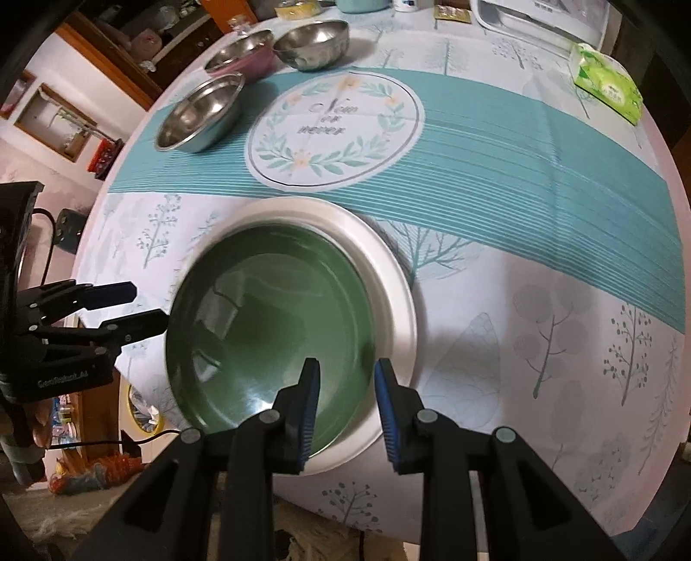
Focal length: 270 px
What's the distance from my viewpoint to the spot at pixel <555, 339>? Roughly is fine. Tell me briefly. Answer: The spot at pixel <555, 339> sits about 6 in away.
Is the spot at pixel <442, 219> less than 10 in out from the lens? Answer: yes
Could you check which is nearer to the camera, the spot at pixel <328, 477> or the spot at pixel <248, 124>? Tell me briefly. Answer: The nearer one is the spot at pixel <328, 477>.
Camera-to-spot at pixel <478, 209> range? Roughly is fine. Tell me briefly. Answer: 7 in from the camera.
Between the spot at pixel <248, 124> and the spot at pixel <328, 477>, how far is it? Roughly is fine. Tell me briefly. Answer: It's about 15 in.
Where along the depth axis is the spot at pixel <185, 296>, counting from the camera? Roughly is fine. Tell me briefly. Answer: 8 in from the camera.
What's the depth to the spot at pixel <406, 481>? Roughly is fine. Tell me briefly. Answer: Somewhere near 6 in.
